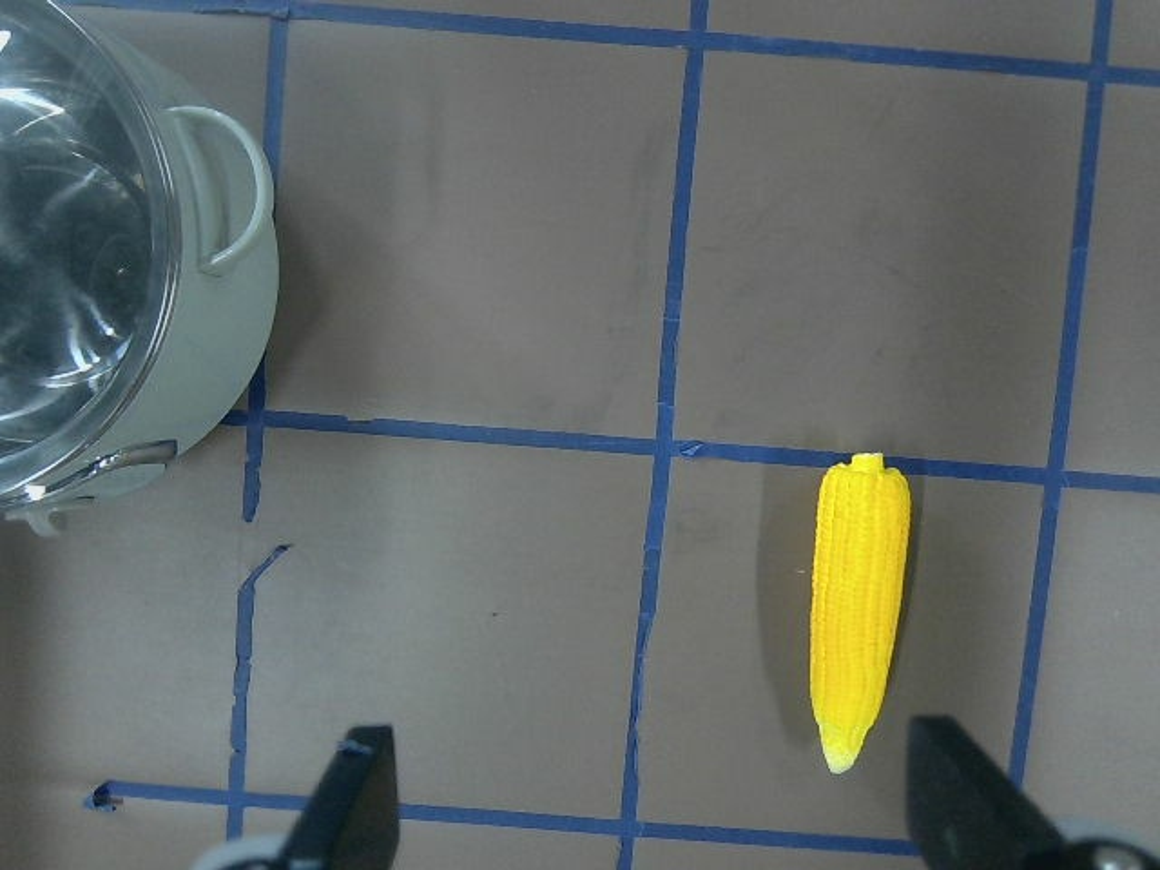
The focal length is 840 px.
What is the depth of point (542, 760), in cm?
51.3
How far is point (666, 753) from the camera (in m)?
0.512
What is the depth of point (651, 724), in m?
0.511
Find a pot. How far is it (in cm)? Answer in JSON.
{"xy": [138, 249], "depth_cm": 44.8}
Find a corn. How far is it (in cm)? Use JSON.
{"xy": [863, 499], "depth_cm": 45.7}
